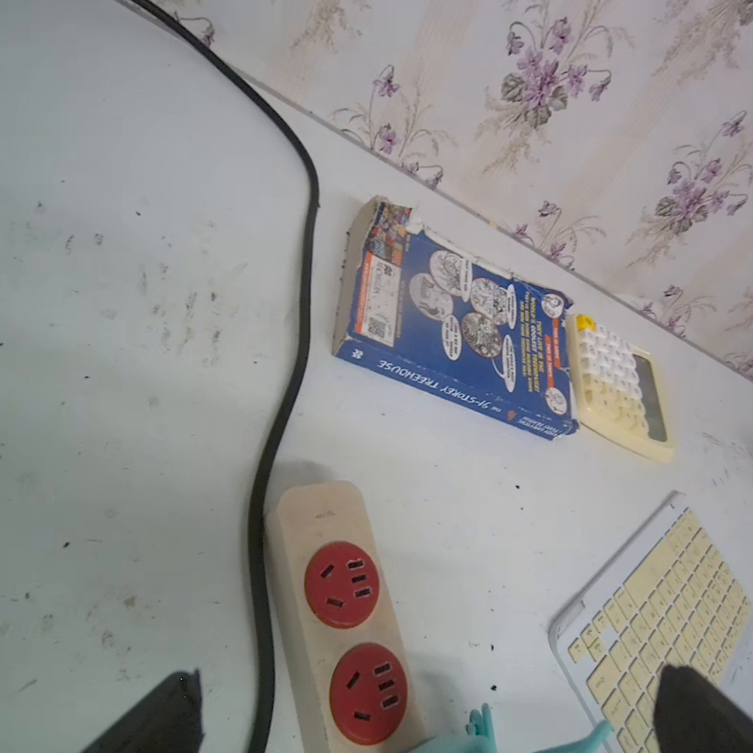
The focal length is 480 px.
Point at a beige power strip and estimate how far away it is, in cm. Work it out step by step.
Pixel: (321, 570)
Endpoints: (291, 682), (403, 660)
Size in pixels = sqrt((403 - 291)^2 + (682 - 660)^2) = 114 px
Physical size: about 5.0 cm
Depth = focal length * physical size / size in pixels = 480 * 5.0 / 114 = 21.1 cm
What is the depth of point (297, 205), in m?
0.367
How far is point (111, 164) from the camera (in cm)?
29.4
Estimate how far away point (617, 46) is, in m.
0.453
